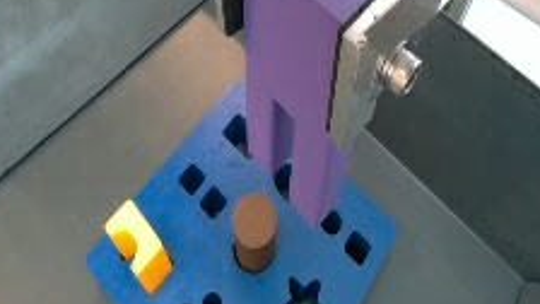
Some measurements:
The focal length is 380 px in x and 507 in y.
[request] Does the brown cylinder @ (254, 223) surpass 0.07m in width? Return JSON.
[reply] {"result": false}
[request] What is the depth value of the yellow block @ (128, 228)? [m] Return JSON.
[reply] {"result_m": 0.332}
